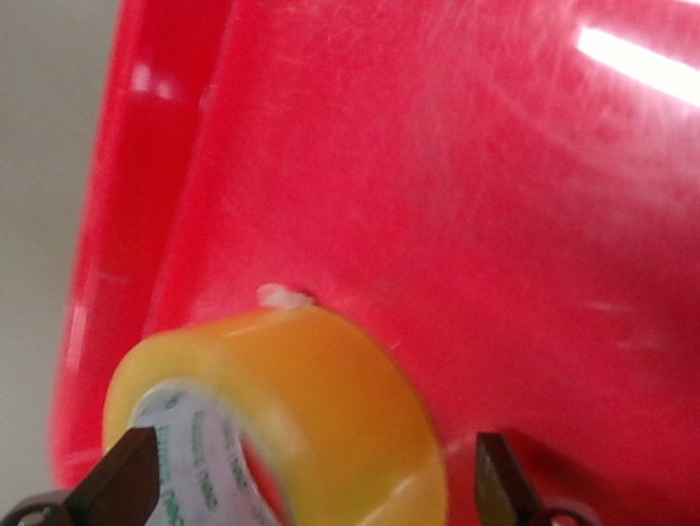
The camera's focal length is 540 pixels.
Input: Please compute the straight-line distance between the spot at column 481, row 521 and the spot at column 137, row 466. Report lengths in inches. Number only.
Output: 3.5
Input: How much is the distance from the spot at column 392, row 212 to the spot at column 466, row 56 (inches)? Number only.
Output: 1.9
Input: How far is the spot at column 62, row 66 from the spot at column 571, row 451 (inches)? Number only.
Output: 11.7
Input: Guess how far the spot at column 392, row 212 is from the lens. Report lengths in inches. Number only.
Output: 6.4
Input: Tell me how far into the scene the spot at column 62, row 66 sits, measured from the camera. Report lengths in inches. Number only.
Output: 11.2
